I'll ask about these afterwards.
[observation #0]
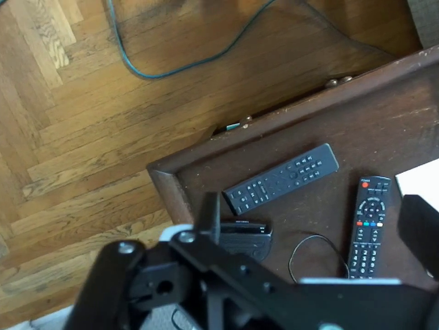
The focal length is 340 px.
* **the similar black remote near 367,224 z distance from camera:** 20 inches
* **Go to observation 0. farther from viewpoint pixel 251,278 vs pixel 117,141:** pixel 117,141
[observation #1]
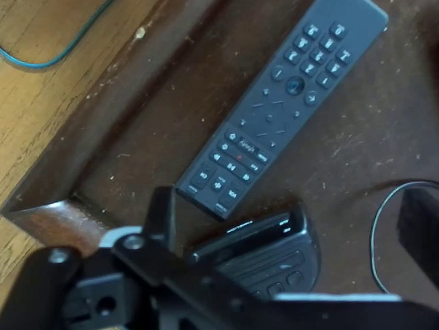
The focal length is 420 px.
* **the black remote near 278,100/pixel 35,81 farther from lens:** pixel 35,81
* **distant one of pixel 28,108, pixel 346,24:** pixel 28,108
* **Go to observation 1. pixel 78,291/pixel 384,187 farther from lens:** pixel 384,187
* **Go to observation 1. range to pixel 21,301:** 4 inches
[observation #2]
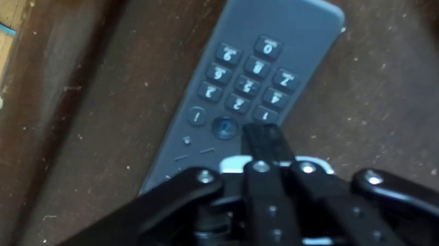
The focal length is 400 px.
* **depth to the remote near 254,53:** 7 inches
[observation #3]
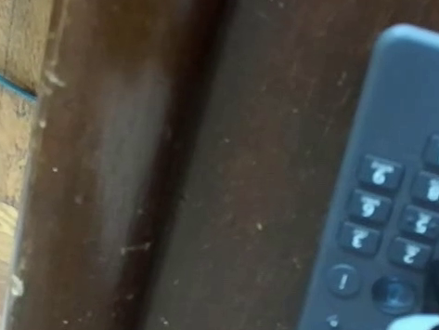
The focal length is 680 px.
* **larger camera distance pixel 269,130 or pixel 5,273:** pixel 5,273
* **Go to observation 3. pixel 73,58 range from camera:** 7 inches
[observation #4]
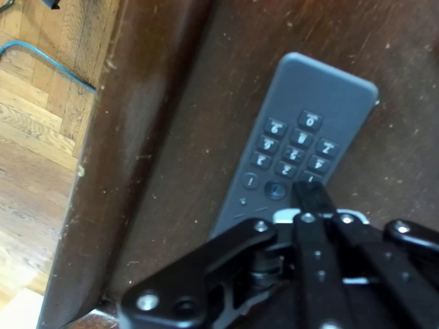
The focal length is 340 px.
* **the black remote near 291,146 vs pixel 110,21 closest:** the black remote near 291,146
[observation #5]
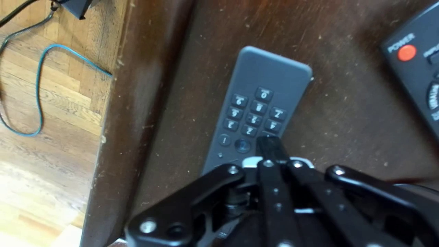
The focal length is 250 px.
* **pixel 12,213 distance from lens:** 55 inches
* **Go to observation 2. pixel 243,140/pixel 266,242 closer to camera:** pixel 266,242
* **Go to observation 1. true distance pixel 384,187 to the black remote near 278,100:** 4 inches
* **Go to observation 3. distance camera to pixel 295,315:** 8 inches
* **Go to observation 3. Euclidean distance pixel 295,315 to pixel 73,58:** 4 inches
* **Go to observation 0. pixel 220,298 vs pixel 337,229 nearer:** pixel 220,298
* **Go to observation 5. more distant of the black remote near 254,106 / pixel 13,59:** pixel 13,59
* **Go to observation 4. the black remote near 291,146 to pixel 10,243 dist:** 56 inches
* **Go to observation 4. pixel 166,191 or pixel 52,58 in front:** pixel 166,191
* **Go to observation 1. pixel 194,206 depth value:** 13 inches
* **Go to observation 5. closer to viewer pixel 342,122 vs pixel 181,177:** pixel 342,122
